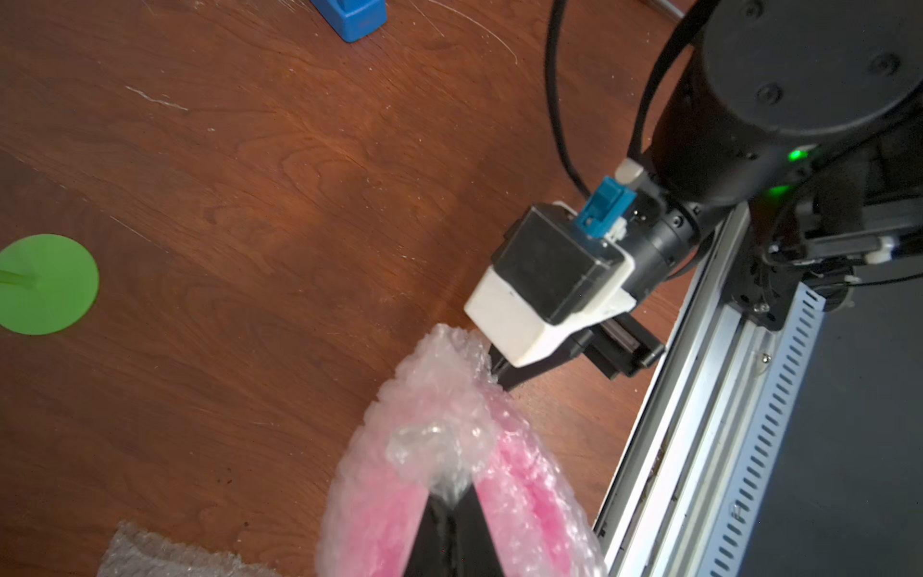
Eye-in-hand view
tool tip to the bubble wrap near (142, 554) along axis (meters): 0.069
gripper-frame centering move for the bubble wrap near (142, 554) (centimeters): 23.0 left, then 17.8 down
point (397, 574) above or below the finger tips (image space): below
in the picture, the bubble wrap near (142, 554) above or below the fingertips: below
